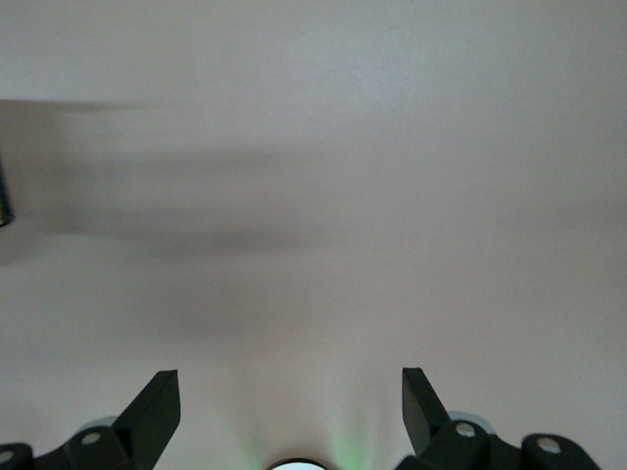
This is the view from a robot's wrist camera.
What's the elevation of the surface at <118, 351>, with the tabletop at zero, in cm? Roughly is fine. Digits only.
0
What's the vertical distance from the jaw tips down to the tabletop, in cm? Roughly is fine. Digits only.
37
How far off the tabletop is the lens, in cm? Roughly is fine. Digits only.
50
